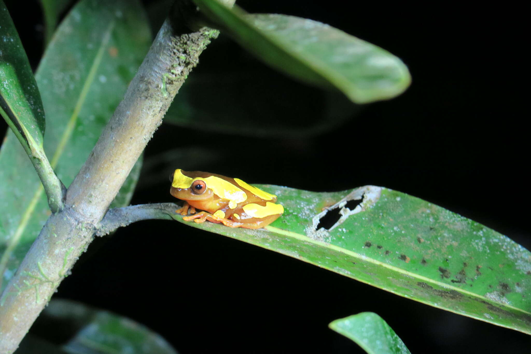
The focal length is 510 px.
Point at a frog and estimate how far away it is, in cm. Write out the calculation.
Location: (223, 199)
Opposite edges: (171, 187), (281, 214)
Apparent size = √((281 - 171)² + (214 - 187)²) = 113 px
True size ≈ 2.8 cm
Distance from the camera = focal length × true size / apparent size = 510 × 2.8 / 113 = 12.6 cm
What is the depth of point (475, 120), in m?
0.174
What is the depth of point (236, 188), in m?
0.128
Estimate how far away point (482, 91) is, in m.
0.169
